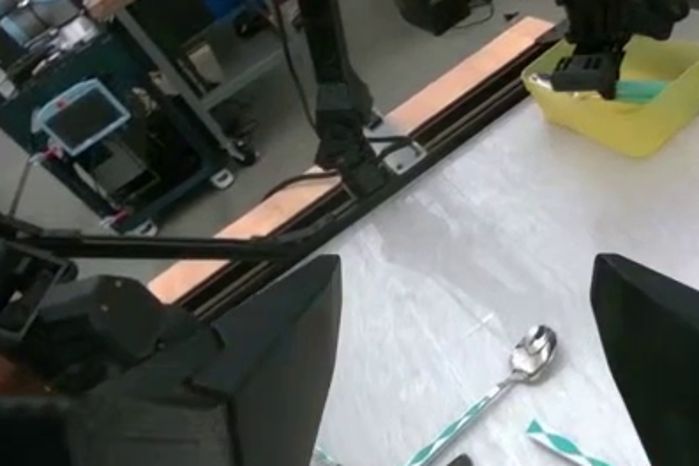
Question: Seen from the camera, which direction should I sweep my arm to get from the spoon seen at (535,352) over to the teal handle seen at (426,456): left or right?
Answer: left

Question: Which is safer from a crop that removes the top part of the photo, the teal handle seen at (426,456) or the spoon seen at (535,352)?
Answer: the teal handle

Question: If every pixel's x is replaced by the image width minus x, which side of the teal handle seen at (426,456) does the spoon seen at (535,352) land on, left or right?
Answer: left

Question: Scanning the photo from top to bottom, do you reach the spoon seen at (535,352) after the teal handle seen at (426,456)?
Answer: no

